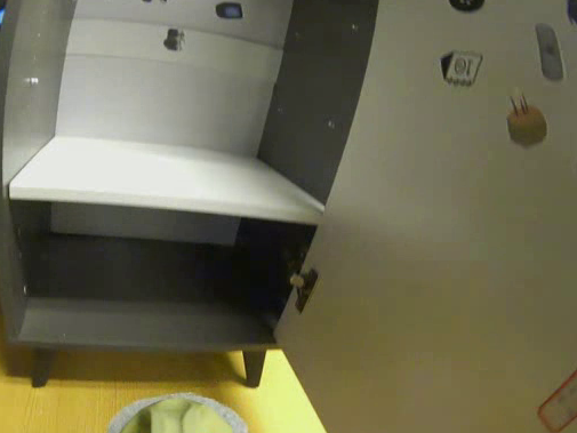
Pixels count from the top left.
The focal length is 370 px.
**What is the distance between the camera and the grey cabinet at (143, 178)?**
roughly 37.4 centimetres

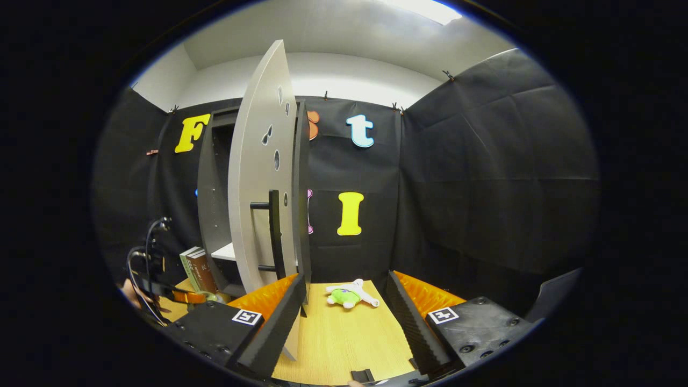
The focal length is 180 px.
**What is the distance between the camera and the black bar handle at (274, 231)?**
roughly 18.9 centimetres

